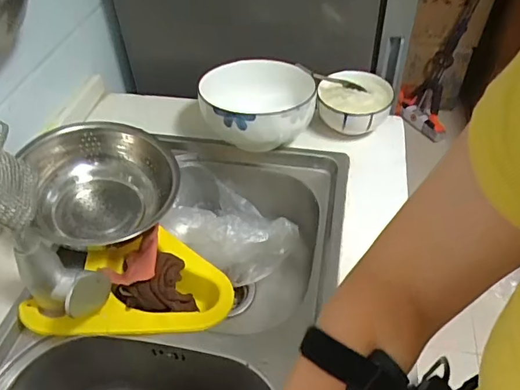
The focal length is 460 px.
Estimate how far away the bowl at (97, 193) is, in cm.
67.7
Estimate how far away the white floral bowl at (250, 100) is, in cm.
74.3
